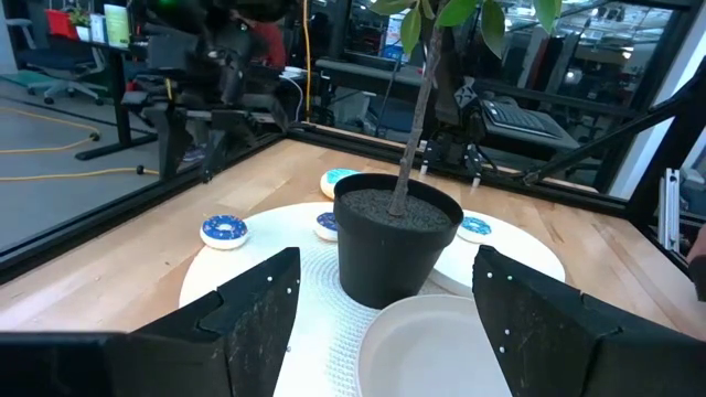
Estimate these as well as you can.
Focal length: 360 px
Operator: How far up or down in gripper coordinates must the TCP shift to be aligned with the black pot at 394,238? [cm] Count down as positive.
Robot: 7.1
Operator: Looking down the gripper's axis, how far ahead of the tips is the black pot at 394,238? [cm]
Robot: 16.6
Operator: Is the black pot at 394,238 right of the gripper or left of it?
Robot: right
